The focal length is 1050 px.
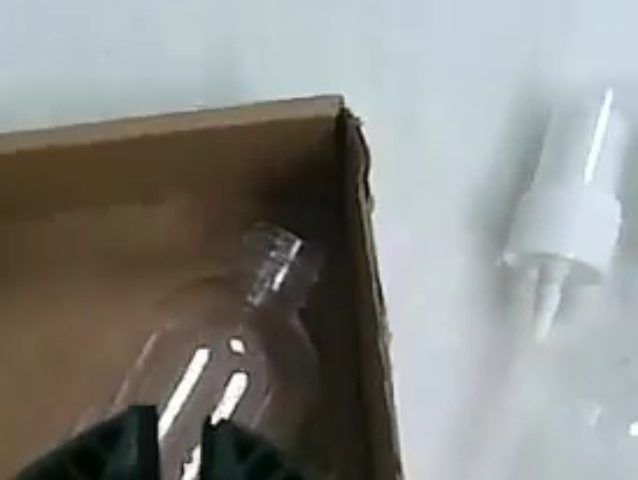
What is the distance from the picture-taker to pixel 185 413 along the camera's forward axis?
0.256 metres

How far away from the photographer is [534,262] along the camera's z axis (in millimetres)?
247

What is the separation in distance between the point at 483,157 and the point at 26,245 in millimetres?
116

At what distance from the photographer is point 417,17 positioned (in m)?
0.266

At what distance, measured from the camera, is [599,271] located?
0.245 m

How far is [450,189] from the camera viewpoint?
256mm

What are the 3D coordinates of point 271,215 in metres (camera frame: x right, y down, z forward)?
(-0.012, -0.006, 0.265)

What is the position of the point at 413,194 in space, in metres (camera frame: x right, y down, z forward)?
(0.022, -0.011, 0.256)

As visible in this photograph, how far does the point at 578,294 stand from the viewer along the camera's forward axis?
253mm

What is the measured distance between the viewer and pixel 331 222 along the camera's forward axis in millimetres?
262

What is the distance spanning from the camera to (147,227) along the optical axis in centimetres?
26.6

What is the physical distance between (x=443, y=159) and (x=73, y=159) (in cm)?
8.9

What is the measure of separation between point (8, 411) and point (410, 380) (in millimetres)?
102

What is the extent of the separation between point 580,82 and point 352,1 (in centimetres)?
5.8

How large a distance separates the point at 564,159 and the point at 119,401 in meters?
0.121

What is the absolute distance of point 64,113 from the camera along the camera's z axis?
0.882ft

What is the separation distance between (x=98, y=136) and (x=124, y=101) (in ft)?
0.180

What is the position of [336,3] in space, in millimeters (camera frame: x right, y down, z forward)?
(4, -58, 268)
